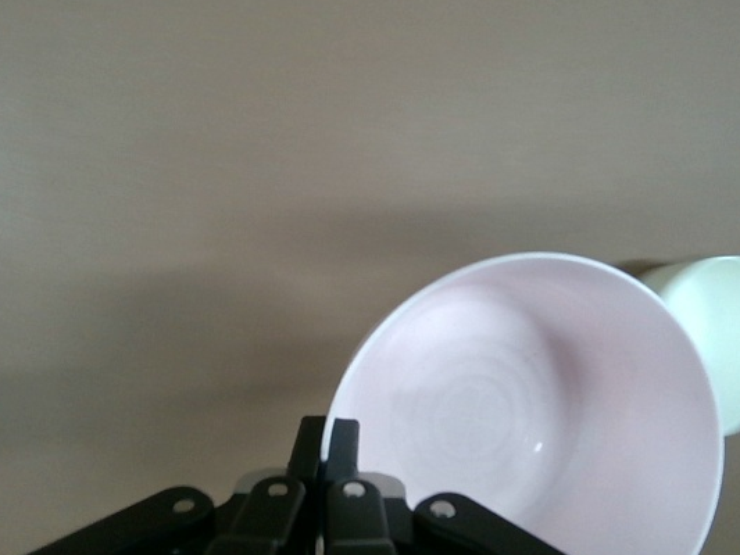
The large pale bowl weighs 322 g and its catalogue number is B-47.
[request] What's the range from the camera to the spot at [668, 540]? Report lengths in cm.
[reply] about 15.1 centimetres
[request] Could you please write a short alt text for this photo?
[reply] A black gripper at the rim of a pale pinkish-white bowl, with a pale green container partly visible beside it.
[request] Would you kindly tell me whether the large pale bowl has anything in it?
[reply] The large pale bowl is empty.
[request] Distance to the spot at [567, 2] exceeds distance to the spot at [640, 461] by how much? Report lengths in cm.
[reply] about 16.2 centimetres
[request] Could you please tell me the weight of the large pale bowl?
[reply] 322 g
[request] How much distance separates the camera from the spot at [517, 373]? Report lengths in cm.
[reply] about 18.2 centimetres
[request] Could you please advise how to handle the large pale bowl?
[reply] Grip the rim gently and keep it steady.
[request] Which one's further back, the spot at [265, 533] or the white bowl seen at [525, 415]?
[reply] the white bowl seen at [525, 415]
